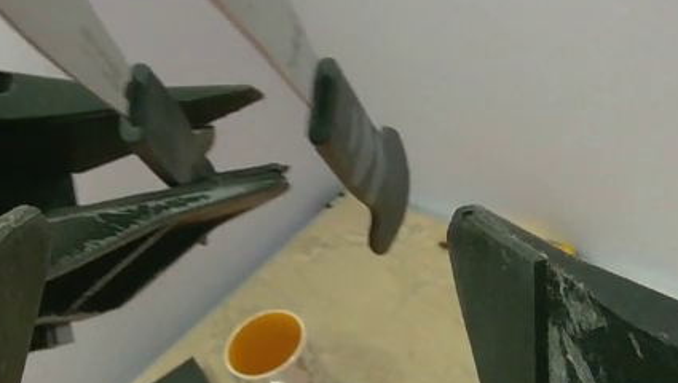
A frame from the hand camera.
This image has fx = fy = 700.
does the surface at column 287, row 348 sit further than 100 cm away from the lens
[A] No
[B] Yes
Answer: [A]
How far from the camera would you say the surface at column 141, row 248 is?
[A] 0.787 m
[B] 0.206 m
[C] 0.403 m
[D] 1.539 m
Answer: [B]
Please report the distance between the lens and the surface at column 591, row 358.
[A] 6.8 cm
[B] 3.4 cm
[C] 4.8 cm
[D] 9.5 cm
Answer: [D]
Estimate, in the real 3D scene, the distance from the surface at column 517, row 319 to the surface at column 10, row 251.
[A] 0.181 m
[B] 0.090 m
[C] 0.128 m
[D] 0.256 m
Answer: [B]
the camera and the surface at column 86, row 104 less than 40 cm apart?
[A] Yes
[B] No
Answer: [A]
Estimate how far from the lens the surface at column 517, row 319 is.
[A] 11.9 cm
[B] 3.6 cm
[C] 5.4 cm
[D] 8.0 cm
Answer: [A]
